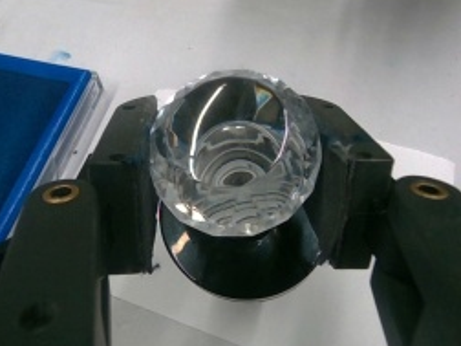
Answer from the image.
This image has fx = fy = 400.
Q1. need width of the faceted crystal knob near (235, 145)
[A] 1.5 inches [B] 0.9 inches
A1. [A] 1.5 inches

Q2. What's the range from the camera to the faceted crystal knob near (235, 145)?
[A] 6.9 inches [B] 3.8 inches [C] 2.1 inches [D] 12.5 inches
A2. [B] 3.8 inches

